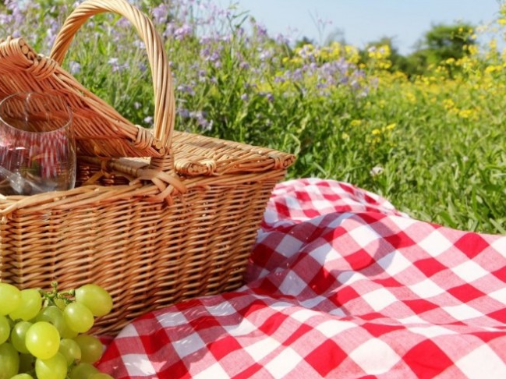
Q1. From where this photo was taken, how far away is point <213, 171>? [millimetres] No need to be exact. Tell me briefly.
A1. Measured from the camera, point <213, 171> is 1049 millimeters away.

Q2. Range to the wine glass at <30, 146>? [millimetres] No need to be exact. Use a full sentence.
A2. The photo places the wine glass at <30, 146> at a depth of 965 millimeters.

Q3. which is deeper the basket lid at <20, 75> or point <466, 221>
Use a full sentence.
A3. Ranking the basket lid at <20, 75> and point <466, 221> by depth, the farther comes out as point <466, 221>.

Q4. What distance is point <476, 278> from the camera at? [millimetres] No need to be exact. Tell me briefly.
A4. Point <476, 278> sits 1086 millimeters from the camera.

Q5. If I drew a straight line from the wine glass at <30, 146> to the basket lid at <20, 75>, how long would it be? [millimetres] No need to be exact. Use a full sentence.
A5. The Euclidean distance from the wine glass at <30, 146> to the basket lid at <20, 75> measures 63 millimeters.

